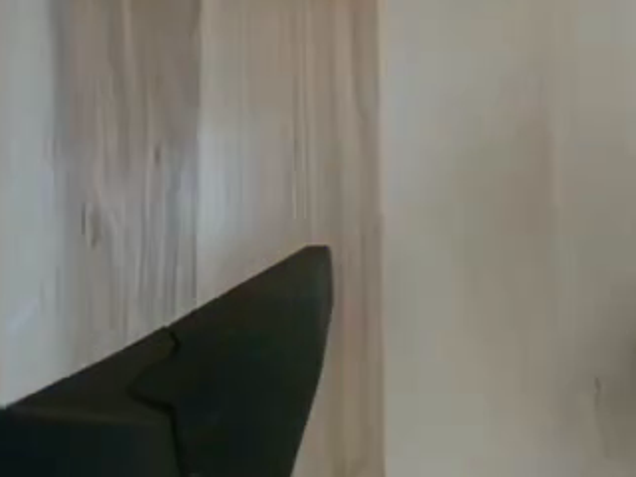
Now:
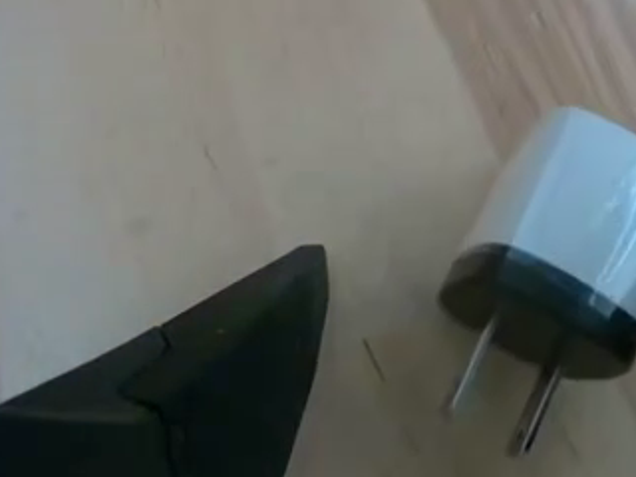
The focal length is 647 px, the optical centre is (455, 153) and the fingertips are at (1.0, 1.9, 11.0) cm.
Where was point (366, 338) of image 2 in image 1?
[597, 376]
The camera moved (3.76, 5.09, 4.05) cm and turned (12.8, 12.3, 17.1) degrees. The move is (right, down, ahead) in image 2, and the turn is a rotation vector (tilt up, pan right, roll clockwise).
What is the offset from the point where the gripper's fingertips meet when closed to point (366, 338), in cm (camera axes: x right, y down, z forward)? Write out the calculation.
Same point in image 1: (597, 376)
Lens distortion: small
Without the rotation = (597, 376) rotated by (-12.8, -12.3, -17.1) degrees = (549, 504)
Parallax in x = 549 − 366 = 183 px
Pixels from centre = 549 − 455 = 94 px
Depth = (focal length × move right − pixels from centre × move ahead) / parallax = (647 × 3.76 − 94 × 4.05) / 183 = (2432.72 − 380.7) / 183 = 2052.02 / 183 = 11.2 cm
Right of the camera = (x − centre x) × depth / focal length = (366 − 455) × 11.2 / 647 = -1.5 cm
Down from the camera = (y − centre y) × depth / focal length = (338 − 153) × 11.2 / 647 = 3.2 cm
Offset = (right, down, depth) − fingertips = (-1.5, 3.2, 11.2) − (1.0, 1.9, 11.0) = (-2.5, 1.3, 0.2) cm
Is that point where the fingertips would close? maybe
